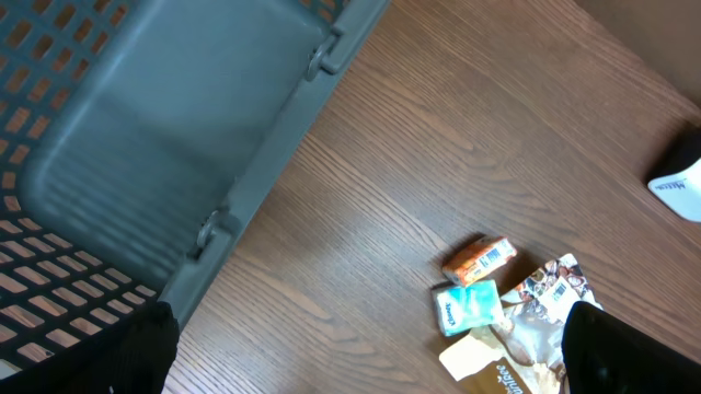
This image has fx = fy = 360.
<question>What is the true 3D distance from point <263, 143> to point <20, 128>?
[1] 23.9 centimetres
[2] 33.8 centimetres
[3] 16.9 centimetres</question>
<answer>[2]</answer>
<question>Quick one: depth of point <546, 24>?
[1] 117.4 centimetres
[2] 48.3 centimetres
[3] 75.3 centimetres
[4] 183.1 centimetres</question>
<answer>[2]</answer>
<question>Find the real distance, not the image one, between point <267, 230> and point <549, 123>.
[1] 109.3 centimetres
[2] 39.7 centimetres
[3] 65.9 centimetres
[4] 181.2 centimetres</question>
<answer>[2]</answer>
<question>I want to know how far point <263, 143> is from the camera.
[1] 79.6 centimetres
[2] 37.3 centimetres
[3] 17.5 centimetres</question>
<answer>[3]</answer>
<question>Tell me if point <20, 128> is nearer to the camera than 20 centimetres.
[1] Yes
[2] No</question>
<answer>[2]</answer>
